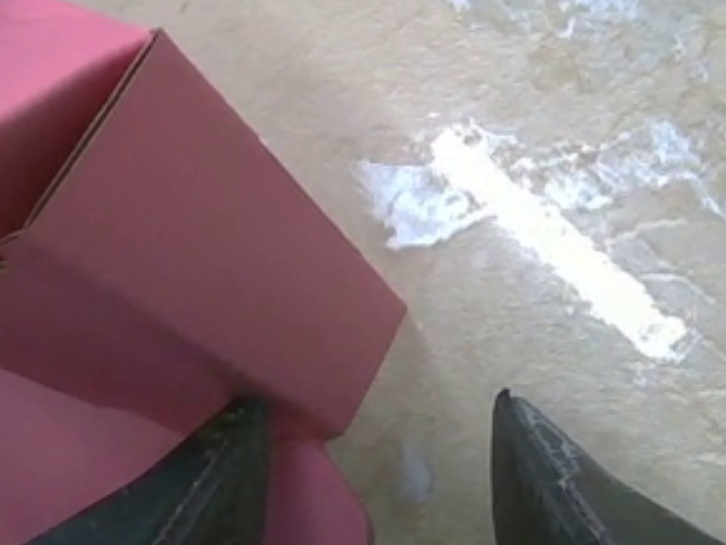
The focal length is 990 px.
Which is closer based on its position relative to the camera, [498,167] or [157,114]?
[157,114]

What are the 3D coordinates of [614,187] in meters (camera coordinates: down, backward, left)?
(-0.014, -0.160, -0.041)

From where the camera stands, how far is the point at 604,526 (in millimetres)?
91

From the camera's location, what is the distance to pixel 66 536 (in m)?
0.091

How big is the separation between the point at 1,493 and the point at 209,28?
100mm

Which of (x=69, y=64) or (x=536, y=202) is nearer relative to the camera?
(x=69, y=64)

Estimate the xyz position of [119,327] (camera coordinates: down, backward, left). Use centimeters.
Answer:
(0.7, -12.0, 2.9)

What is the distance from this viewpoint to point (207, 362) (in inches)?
5.11

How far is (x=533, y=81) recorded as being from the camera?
0.173m

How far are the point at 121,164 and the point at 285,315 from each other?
4.0 centimetres

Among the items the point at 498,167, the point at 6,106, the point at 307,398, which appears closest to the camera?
the point at 6,106

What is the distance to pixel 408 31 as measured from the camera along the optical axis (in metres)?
0.187

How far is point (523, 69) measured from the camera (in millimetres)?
175

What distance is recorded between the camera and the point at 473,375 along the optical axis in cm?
15.8

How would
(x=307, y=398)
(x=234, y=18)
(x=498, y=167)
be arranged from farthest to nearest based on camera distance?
(x=234, y=18) → (x=498, y=167) → (x=307, y=398)

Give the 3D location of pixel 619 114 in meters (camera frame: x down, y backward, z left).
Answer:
(-0.026, -0.165, -0.043)

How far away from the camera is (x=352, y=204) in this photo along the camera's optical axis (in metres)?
0.177

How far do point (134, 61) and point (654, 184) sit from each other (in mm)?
91

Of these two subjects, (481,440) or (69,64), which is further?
(481,440)

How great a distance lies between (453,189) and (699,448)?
0.060 m

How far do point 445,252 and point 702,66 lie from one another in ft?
0.171

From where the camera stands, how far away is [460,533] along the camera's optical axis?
149 millimetres
